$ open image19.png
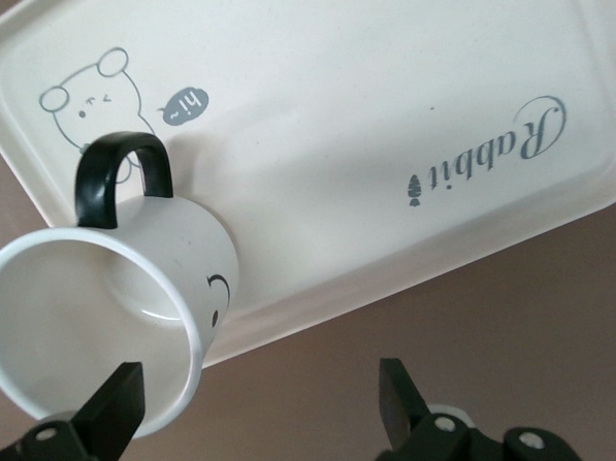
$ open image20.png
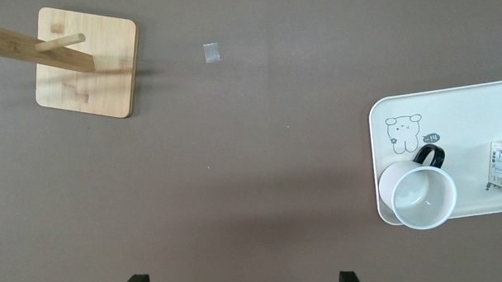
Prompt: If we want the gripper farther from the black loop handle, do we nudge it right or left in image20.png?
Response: Left.

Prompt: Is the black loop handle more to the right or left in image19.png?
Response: Left.

